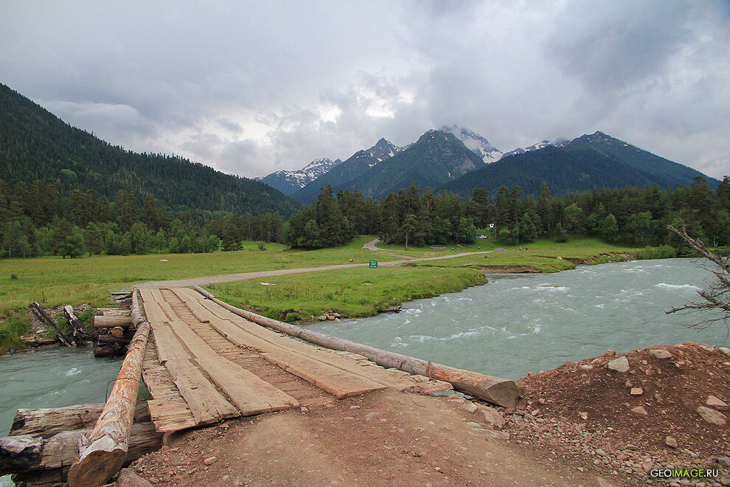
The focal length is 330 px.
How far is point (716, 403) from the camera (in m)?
4.96
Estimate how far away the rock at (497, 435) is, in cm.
500.0
